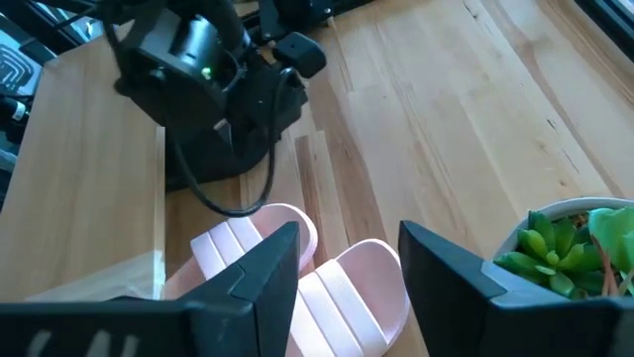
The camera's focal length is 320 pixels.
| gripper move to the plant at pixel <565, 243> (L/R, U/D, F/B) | Right 135 mm, down 48 mm and forward 70 mm. |
